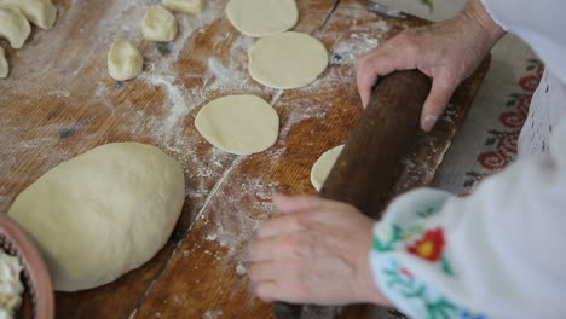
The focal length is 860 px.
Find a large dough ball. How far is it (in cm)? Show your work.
Position in the image: (102, 213)
Edge pixels: (39, 245), (182, 169)
Apparent size = √((182 - 39)² + (245 - 169)²) = 162 px
Actual size ≈ 17.5 cm
Distance = focal length × actual size / apparent size = 860 × 17.5 / 162 = 92.9 cm
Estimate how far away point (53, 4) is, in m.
1.213
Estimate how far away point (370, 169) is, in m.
0.925
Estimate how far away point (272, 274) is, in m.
0.815
